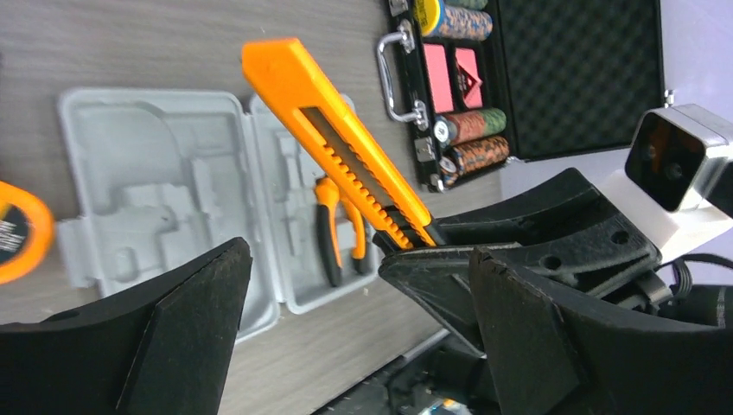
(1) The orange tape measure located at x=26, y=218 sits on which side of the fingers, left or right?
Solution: Easy: left.
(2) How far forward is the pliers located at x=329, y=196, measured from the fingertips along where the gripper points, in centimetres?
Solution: 16.2 cm forward.
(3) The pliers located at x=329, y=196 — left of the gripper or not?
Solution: Yes
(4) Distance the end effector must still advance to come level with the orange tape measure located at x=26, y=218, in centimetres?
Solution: About 5.4 cm, forward only.
